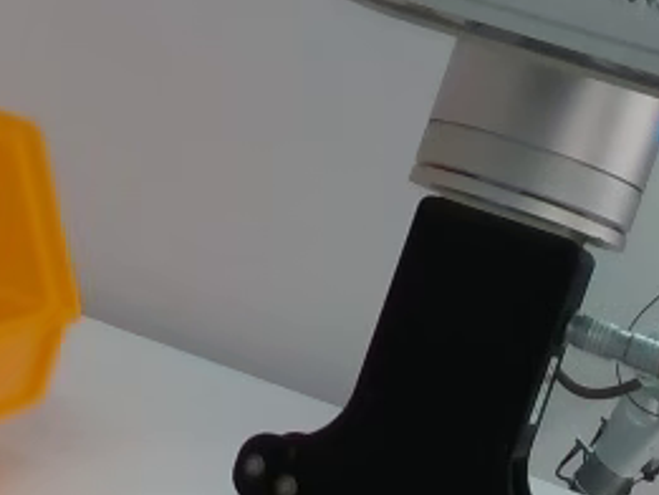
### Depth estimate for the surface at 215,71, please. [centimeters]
81.7

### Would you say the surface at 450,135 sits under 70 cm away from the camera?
Yep.

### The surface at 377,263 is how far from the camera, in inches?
31.9

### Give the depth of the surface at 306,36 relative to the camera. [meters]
0.807

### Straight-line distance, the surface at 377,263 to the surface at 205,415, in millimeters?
157

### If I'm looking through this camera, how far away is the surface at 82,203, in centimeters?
83.6

